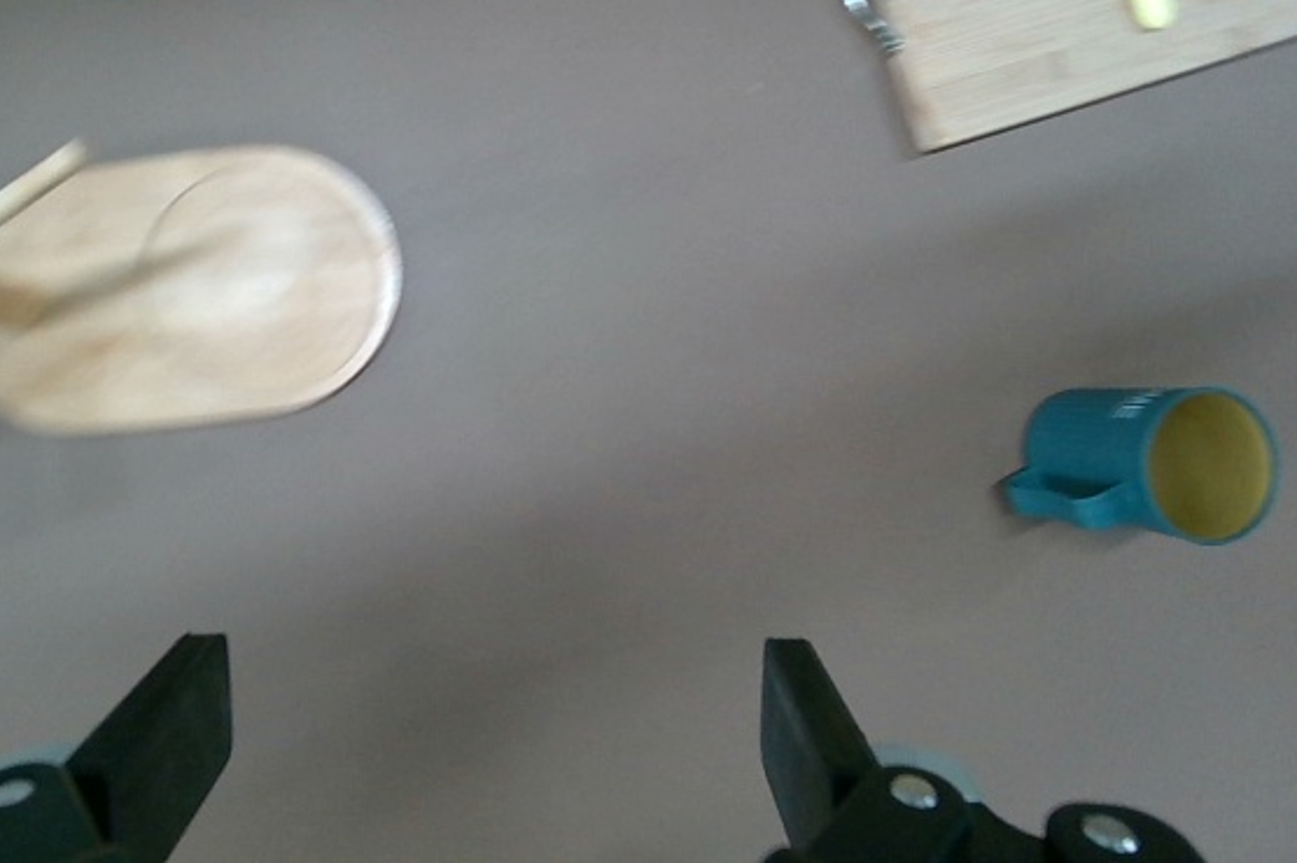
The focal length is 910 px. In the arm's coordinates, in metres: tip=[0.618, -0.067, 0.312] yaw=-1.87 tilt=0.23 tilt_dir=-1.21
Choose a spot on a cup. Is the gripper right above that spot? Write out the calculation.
Cup: at (1102, 472)
Going straight down, the gripper lands at: (433, 462)
Offset right in the image ≈ 0.352 m
Offset up in the image ≈ -0.014 m
Image right, in the arm's axes = (cos(yaw), sin(yaw)) = (cos(-1.87), sin(-1.87)) = (-0.295, -0.956)
Image up, in the arm's axes = (-sin(yaw), cos(yaw)) = (0.956, -0.295)
Move = offset right · image right + offset up · image up = 0.352 · (-0.295, -0.956) + (-0.014) · (0.956, -0.295) = (-0.117, -0.332) m
Target = tip + move = (0.618, -0.067) + (-0.117, -0.332) = (0.501, -0.399) m
Distance to move = √((-0.117)² + (-0.332)²) = 0.352 m
Lined up (within 0.02 m)? 0.352 ≥ 0.02, so no
